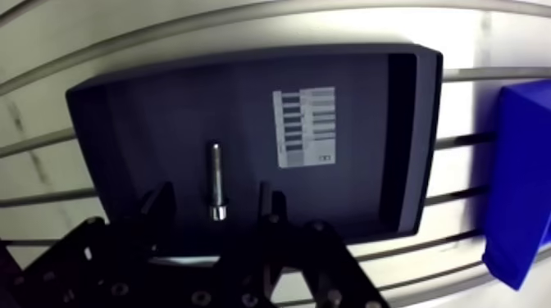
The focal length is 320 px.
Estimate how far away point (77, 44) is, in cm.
16.1
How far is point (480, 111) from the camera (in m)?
0.19
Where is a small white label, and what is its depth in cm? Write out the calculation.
Position in the image: (305, 111)
Endpoints: (277, 129), (335, 125)
Apparent size = √((335 − 277)² + (129 − 125)²) = 58 px
Actual size ≈ 3.6 cm
Depth = focal length × actual size ÷ apparent size = 320 × 3.6 ÷ 58 = 19.9 cm
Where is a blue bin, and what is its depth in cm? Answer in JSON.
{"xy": [519, 206], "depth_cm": 17.7}
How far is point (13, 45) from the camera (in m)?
0.16
